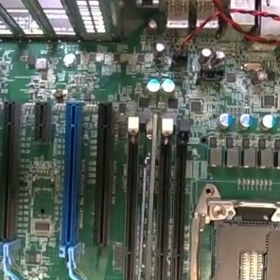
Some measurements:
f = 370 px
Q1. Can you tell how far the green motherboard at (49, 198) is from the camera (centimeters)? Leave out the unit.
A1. 23.9

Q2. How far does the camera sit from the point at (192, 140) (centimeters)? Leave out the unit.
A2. 24.4

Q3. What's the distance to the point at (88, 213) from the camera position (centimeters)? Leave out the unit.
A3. 23.8

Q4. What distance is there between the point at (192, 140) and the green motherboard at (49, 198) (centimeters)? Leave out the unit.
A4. 10.1

